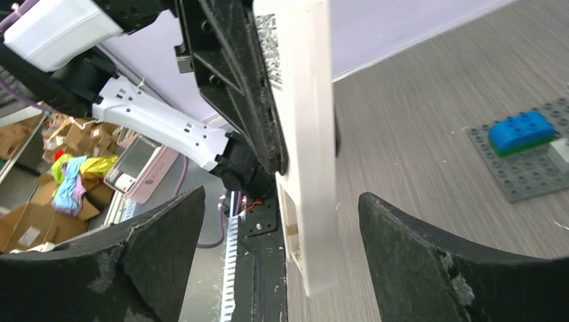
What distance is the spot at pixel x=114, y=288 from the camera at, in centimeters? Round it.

approx. 7 centimeters

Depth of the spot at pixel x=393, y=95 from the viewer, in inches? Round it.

approx. 22 inches

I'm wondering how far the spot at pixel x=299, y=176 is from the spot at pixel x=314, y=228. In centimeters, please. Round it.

approx. 3 centimeters

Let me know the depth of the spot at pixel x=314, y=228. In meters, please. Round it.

approx. 0.13 meters

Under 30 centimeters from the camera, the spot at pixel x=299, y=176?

yes

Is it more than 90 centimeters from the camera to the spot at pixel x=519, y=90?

no

